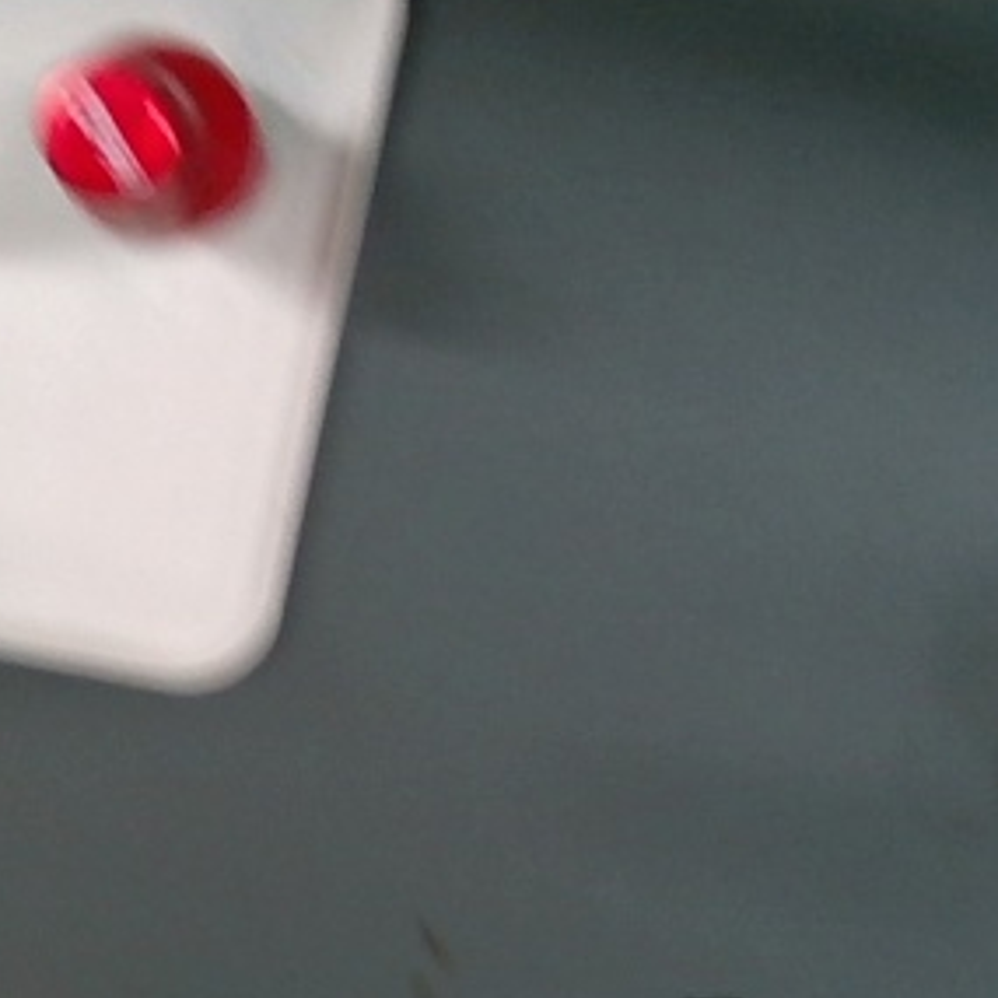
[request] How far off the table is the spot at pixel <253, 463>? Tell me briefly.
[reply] It's 0.0 cm up.
